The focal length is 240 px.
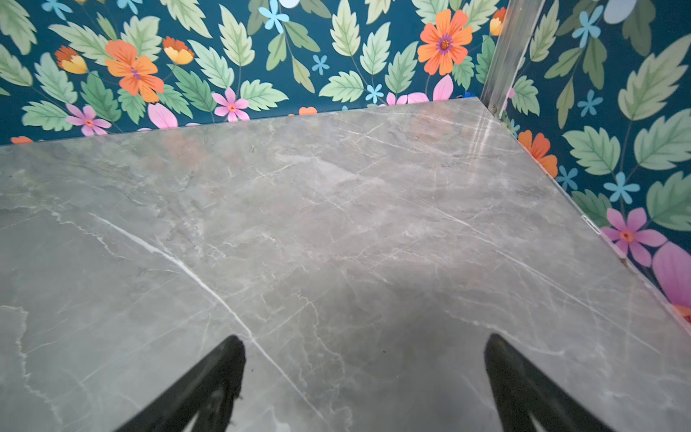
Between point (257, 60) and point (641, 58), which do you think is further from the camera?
point (257, 60)

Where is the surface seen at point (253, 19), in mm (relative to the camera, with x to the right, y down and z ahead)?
(-146, -242, 331)

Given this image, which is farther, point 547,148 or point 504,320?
point 547,148

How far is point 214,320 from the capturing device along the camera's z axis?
0.195 meters

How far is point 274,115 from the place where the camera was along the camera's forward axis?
0.413m

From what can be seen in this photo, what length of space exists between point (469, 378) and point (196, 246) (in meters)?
0.260

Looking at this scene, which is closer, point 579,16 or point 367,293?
point 367,293

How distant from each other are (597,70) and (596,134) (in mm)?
66

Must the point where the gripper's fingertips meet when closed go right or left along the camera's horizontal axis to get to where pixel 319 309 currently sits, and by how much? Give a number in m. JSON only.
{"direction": "left", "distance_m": 0.031}

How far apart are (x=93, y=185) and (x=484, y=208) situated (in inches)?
18.94

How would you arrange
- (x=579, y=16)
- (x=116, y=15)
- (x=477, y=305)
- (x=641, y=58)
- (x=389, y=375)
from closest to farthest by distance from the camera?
(x=389, y=375) → (x=477, y=305) → (x=641, y=58) → (x=579, y=16) → (x=116, y=15)

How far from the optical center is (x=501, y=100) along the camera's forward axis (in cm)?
40.8

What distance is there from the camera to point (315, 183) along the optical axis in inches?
11.57

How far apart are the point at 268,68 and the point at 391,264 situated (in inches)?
13.22

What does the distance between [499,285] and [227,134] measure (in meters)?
0.407

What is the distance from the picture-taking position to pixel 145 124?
402 mm

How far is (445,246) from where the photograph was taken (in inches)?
9.02

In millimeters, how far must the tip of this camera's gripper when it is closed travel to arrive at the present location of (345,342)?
97

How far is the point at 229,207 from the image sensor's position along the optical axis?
275 mm

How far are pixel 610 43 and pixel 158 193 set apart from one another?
533 mm

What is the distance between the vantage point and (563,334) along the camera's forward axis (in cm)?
17.7

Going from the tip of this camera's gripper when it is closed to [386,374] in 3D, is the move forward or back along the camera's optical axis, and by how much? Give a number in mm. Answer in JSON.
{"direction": "forward", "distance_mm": 72}

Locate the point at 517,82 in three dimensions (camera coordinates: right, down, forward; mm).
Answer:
(247, -183, 379)

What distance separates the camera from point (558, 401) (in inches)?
2.40

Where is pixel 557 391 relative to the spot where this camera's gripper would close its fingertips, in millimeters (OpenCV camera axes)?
(54, -5, -30)

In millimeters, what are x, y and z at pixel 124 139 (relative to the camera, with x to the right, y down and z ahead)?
(-377, -103, 387)

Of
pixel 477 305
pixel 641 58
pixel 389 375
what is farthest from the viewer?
pixel 641 58
